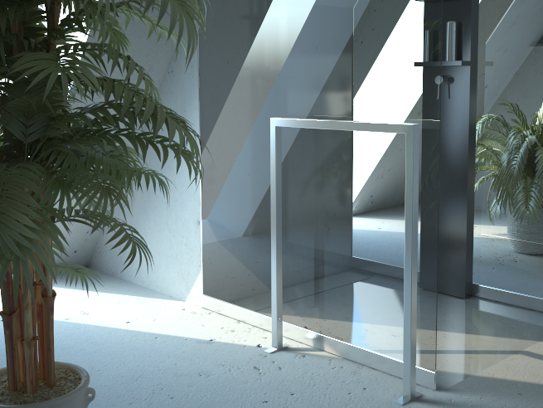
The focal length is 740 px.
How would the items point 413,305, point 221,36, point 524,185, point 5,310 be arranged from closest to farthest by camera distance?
point 5,310 → point 413,305 → point 221,36 → point 524,185

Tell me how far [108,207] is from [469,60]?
190 centimetres

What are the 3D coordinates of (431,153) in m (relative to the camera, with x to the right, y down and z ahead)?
(0.50, -0.16, 2.30)

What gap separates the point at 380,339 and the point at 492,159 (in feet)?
3.77

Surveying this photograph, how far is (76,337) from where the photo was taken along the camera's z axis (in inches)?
115

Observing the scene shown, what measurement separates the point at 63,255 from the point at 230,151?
4.29ft

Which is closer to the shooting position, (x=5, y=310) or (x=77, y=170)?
(x=77, y=170)

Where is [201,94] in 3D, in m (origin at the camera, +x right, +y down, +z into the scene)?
(-0.30, -0.47, 3.11)

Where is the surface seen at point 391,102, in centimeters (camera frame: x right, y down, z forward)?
(39, -33, 238)

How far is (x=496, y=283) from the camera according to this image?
3330 mm

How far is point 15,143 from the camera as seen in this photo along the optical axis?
5.55 ft

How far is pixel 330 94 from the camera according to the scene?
258 cm

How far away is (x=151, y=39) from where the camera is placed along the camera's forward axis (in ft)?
10.2

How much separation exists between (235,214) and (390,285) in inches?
32.1

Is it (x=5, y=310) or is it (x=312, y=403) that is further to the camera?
(x=312, y=403)

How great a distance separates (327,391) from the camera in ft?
7.86

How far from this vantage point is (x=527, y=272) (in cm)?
321

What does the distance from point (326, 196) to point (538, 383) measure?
3.08ft

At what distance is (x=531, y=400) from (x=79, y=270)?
4.72 feet

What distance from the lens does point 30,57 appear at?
4.44 ft

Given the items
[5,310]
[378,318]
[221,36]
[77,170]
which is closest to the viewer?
[77,170]

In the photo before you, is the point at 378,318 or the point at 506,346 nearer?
the point at 378,318

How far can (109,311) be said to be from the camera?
10.6 feet
